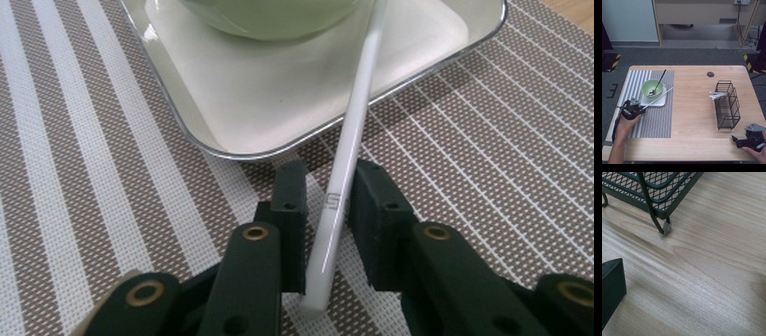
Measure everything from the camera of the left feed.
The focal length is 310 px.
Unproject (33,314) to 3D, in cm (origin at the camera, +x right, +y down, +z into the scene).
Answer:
(-9.1, 5.1, 10.4)

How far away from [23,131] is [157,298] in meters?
0.14

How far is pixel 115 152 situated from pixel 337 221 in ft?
0.35

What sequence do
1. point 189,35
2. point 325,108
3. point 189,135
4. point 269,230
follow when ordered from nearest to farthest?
1. point 269,230
2. point 189,135
3. point 325,108
4. point 189,35

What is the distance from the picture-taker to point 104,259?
0.365ft

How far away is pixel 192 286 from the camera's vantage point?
0.07 metres

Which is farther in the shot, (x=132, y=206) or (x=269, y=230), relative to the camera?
(x=132, y=206)

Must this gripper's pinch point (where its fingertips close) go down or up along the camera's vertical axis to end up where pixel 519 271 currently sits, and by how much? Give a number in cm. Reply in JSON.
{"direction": "down", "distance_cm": 2.8}

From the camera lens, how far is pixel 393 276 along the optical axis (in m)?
0.08

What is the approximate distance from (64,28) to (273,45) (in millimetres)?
121

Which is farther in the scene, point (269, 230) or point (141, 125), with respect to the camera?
point (141, 125)

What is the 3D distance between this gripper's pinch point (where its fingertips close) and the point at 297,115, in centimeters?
3.6

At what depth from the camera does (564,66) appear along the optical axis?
13.9 centimetres

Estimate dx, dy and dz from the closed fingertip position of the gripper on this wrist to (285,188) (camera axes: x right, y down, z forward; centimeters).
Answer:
(-1.3, -0.2, -3.1)

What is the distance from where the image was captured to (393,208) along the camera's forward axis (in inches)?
2.93

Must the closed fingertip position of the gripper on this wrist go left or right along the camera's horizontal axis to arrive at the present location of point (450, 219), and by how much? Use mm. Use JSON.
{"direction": "right", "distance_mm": 47}

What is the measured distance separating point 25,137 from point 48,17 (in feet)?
0.27

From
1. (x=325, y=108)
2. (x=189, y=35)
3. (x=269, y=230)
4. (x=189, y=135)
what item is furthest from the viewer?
(x=189, y=35)

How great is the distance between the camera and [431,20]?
151 mm

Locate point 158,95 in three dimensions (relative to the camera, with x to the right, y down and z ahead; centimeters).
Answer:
(-6.6, -3.4, 14.3)

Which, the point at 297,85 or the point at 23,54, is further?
the point at 23,54

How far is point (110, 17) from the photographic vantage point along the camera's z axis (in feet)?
0.56

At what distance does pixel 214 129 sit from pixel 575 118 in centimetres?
15.3

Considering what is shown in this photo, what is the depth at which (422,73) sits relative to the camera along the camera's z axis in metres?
0.12

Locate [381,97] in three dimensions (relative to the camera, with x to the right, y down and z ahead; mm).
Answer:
(27, -22, 97)

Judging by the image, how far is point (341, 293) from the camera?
0.337ft

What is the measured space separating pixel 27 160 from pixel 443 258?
165 mm
